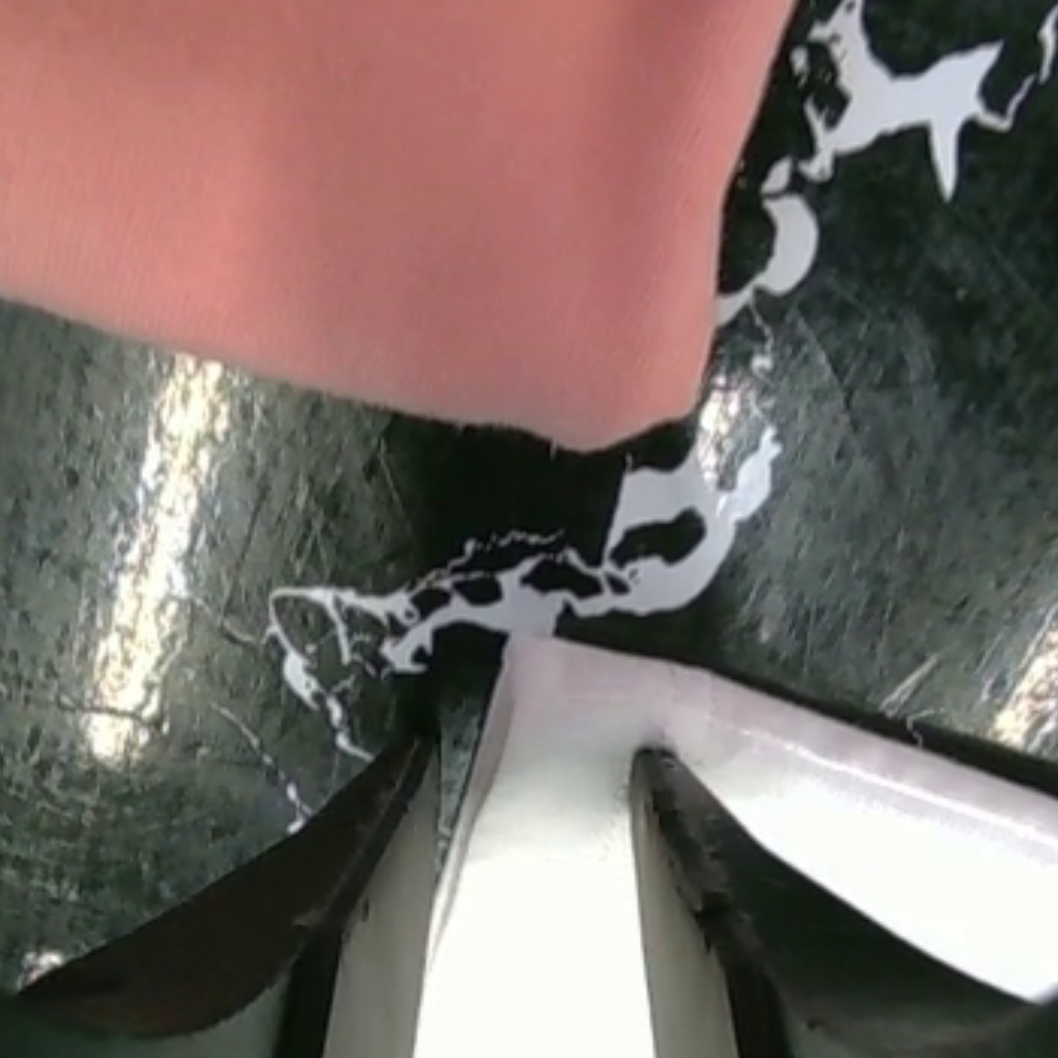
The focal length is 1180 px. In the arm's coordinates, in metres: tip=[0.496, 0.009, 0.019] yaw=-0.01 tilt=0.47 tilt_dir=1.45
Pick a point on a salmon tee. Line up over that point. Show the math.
Salmon tee: pixel (243, 167)
Spot straight below the gripper: (532, 773)
Gap right in the image ≈ -0.024 m
Gap up in the image ≈ 0.073 m
Image right, in the arm's axes = (cos(yaw), sin(yaw)) = (cos(-0.01), sin(-0.01)) = (1.000, -0.010)
Image up, in the arm's axes = (-sin(yaw), cos(yaw)) = (0.010, 1.000)
Move = gap right * image right + gap up * image up = -0.024 * (1.000, -0.010) + 0.073 * (0.010, 1.000) = (-0.023, 0.073) m
Goal = tip + move = (0.496, 0.009) + (-0.023, 0.073) = (0.473, 0.082) m
Distance to move = sqrt((-0.023)^2 + 0.073^2) = 0.077 m
Already lined up (within 0.02 m)? 0.077 >= 0.02, so no
